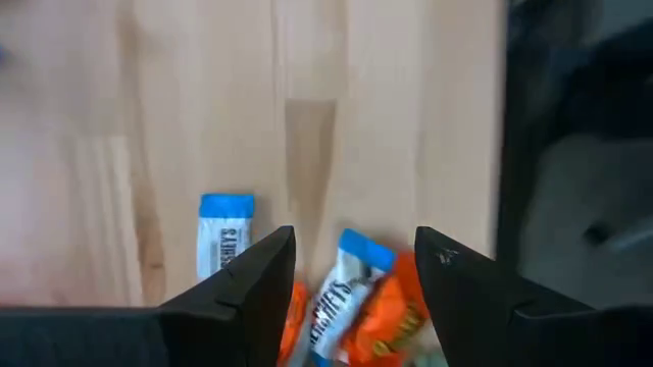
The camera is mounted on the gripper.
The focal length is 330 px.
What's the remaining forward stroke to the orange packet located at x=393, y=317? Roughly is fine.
0.06 meters
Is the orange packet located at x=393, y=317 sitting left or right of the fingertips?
right
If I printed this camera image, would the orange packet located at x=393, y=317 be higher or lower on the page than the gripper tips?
lower
